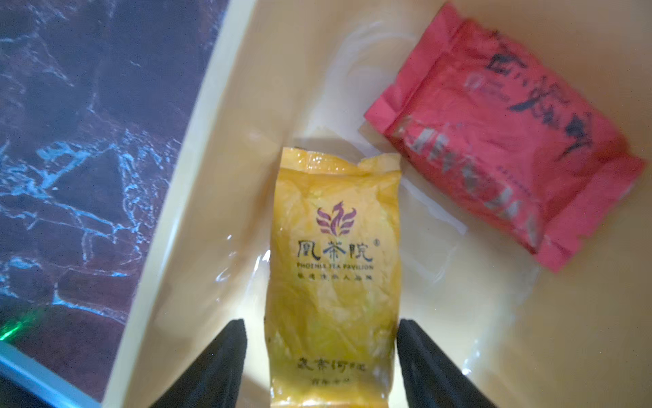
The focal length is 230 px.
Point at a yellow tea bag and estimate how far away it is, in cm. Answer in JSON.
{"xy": [333, 289], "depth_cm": 8.8}
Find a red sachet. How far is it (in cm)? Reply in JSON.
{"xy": [506, 138], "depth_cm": 8.3}
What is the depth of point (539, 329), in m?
0.110
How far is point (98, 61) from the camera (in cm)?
12.0
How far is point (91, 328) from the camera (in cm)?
13.9
